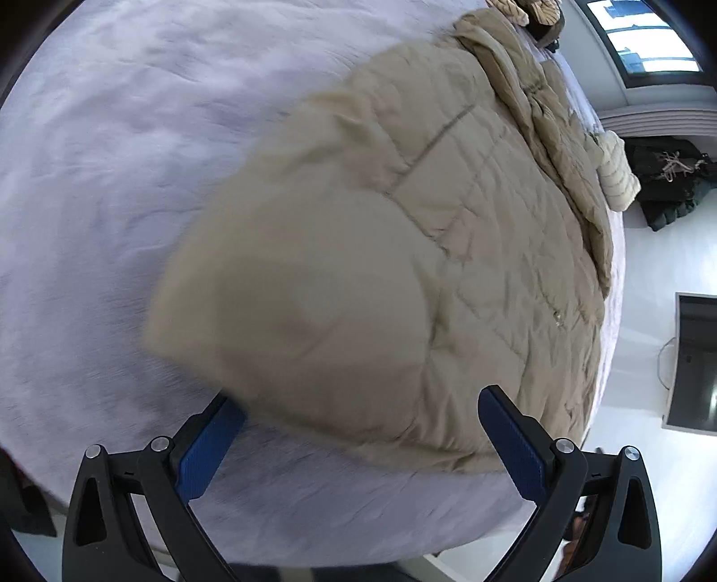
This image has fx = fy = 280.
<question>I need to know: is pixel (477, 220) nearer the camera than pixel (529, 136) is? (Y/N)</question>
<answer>Y</answer>
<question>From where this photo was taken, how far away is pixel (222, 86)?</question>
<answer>Pixel (222, 86) sits about 0.099 m away.</answer>
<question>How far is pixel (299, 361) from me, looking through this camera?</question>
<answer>That's 0.089 m.</answer>
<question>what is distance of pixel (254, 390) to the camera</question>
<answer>Roughly 0.086 m.</answer>
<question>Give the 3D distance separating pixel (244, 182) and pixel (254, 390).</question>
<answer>Around 0.071 m.</answer>
